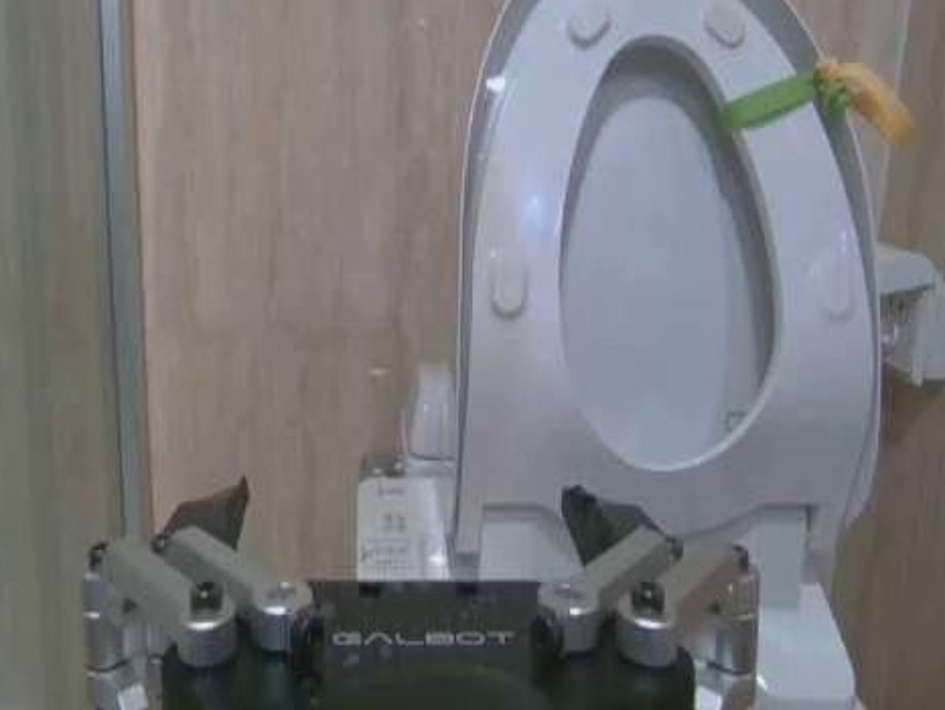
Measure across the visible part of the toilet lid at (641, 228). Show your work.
Physical size ≈ 37.2 cm
Edge pixels: (463, 228), (870, 228)
Apparent size = 870 − 463 = 407 px
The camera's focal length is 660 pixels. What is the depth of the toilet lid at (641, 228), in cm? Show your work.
Distance from the camera = focal length × physical size ÷ apparent size = 660 × 37.2 ÷ 407 = 60.3 cm
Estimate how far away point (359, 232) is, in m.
0.925
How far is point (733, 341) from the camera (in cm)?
65.7
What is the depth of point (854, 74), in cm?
58.4
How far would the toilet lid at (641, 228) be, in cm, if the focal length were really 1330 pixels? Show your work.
Distance from the camera = focal length × physical size ÷ apparent size = 1330 × 37.2 ÷ 407 = 121.6 cm
